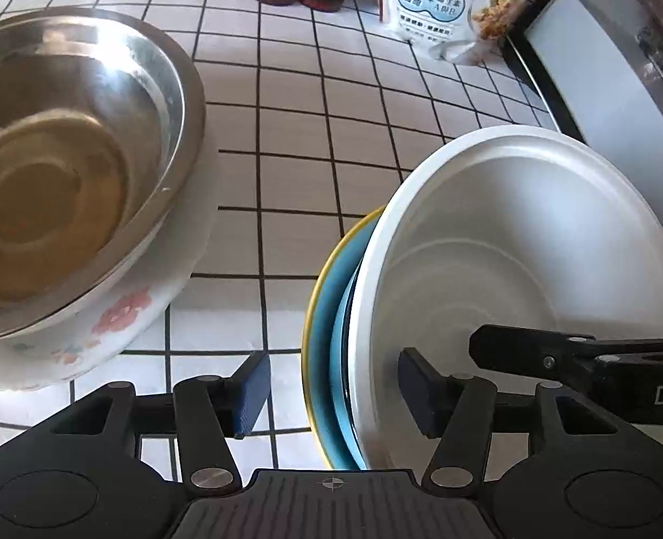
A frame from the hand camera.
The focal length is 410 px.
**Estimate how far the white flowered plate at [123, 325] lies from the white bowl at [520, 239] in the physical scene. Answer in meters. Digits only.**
0.161

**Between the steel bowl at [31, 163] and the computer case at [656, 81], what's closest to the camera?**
steel bowl

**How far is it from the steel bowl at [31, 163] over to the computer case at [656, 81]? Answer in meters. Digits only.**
0.442

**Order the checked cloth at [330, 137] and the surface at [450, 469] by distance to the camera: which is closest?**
surface at [450, 469]

